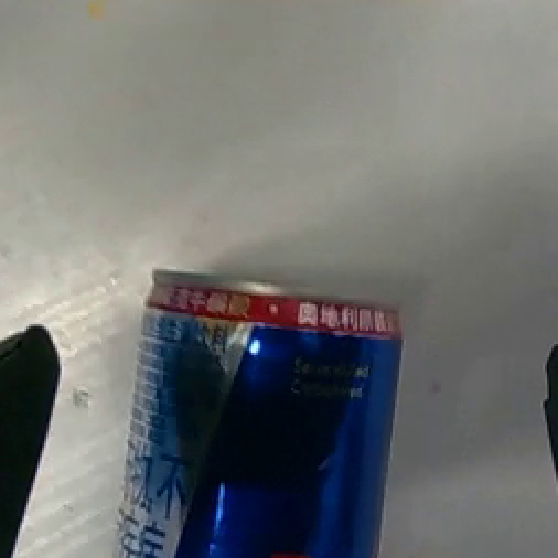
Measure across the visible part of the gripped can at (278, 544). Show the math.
Actual size ≈ 5.0 cm
Endpoints: (117, 524), (375, 557)
Apparent size = √((375 - 117)² + (557 - 524)²) = 260 px
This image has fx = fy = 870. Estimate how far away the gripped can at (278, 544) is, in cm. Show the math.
Distance from the camera = focal length × actual size / apparent size = 870 × 5.0 / 260 = 16.7 cm
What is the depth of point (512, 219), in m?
0.210
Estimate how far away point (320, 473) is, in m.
0.156
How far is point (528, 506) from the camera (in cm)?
20.8
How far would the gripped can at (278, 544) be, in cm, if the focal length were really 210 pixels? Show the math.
Distance from the camera = focal length × actual size / apparent size = 210 × 5.0 / 260 = 4.0 cm
